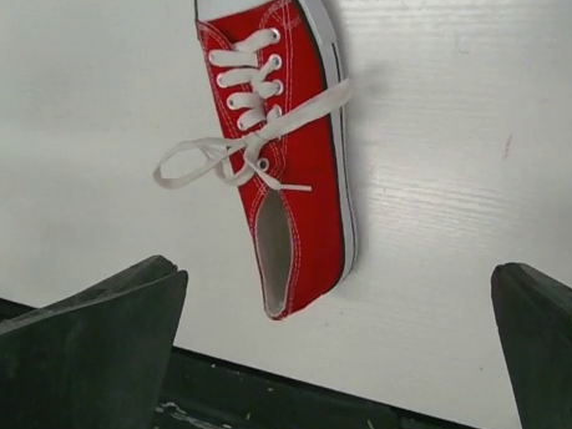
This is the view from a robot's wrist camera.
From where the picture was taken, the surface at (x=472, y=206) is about 35.7 cm away.
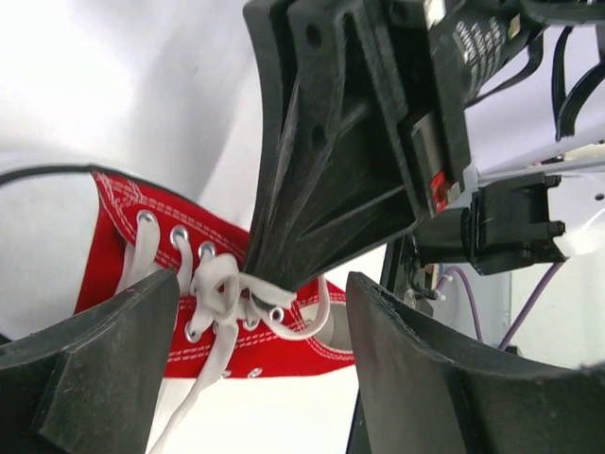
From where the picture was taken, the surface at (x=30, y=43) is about 17.2 cm away.
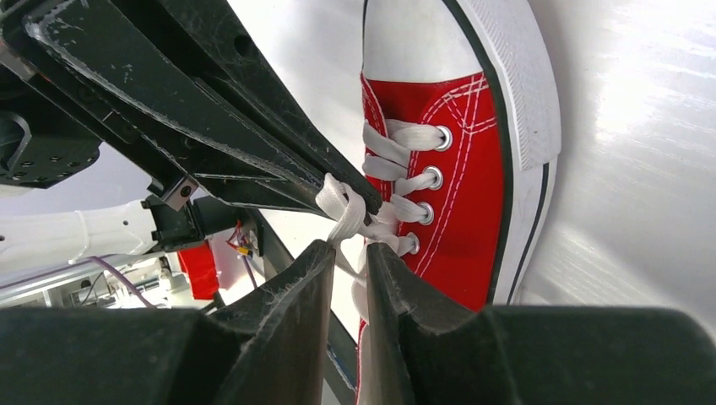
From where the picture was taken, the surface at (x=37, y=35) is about 10.0 cm away.
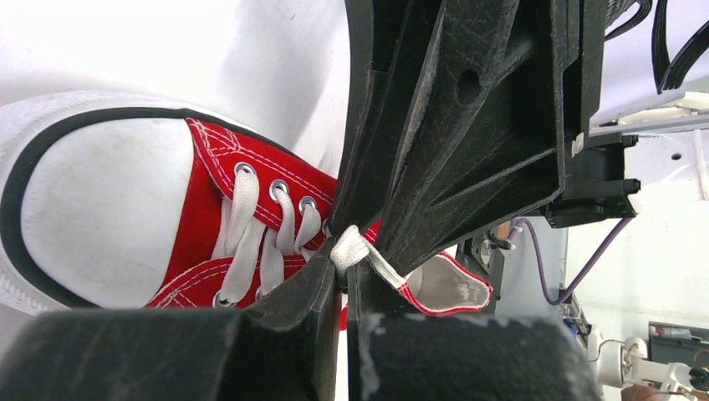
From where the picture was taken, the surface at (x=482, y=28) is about 9.2 cm away.
